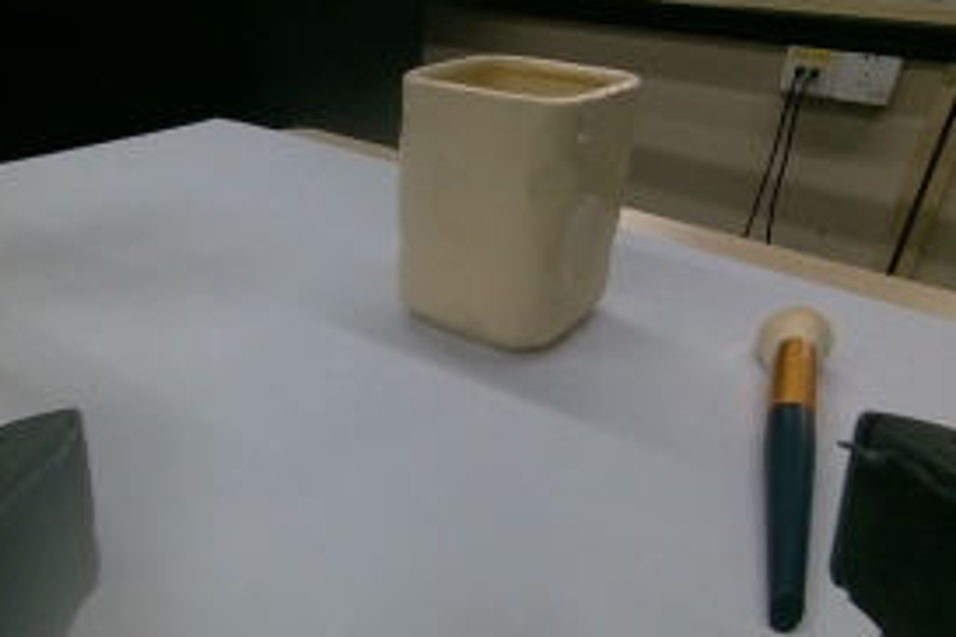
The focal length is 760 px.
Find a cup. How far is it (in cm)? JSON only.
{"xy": [516, 124], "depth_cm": 28.0}
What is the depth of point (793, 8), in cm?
100.3
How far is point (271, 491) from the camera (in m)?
0.254
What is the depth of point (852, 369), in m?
0.330
